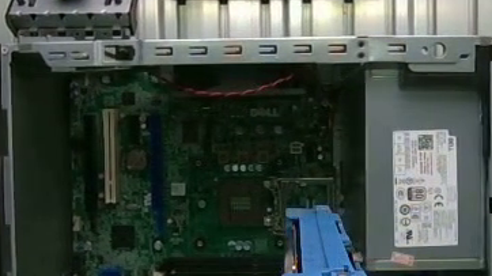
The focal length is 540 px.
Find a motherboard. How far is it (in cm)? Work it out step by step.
Position in the image: (189, 174)
Endpoints: (72, 200), (337, 200)
Span in the image = 337 − 72 = 265 px
Actual span ≈ 24.4 cm
Depth = focal length × actual span ÷ span in the image = 540 × 24.4 ÷ 265 = 49.7 cm
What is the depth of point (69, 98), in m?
0.49
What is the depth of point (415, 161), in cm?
35.6
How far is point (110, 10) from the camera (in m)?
0.38
